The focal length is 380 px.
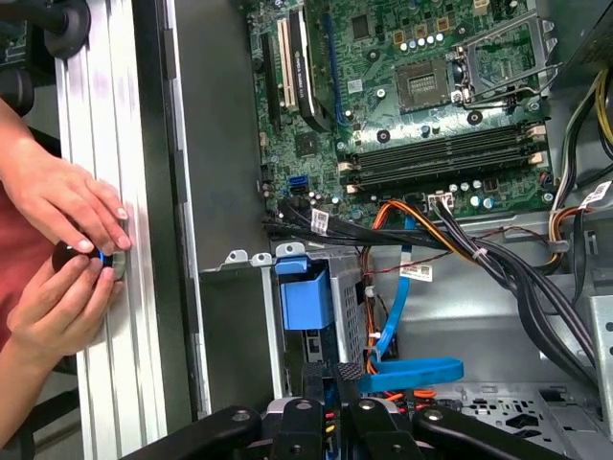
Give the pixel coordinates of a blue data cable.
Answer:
(413, 373)

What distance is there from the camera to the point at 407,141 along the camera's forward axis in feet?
1.083

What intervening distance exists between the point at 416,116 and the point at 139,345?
0.391m

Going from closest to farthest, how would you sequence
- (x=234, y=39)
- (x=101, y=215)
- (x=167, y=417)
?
1. (x=167, y=417)
2. (x=234, y=39)
3. (x=101, y=215)

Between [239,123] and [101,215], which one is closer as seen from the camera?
[239,123]

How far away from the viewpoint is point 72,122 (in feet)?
1.621

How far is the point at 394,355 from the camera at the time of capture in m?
0.301

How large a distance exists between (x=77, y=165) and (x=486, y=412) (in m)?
0.528

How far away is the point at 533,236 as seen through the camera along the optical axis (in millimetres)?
301

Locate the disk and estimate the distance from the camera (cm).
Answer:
(308, 300), 20.8 cm

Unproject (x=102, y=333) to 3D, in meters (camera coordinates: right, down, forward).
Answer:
(-0.249, 0.122, 0.465)

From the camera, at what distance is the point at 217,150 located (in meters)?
0.277

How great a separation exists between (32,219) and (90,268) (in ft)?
0.296

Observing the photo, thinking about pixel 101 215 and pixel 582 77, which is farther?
pixel 101 215

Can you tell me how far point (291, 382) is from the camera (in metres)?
0.215

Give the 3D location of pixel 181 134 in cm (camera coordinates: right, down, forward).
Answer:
(-7.3, -6.0, 22.7)

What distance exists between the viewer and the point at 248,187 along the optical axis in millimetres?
335

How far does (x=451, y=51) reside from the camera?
0.318m

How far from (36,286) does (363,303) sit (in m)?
0.363
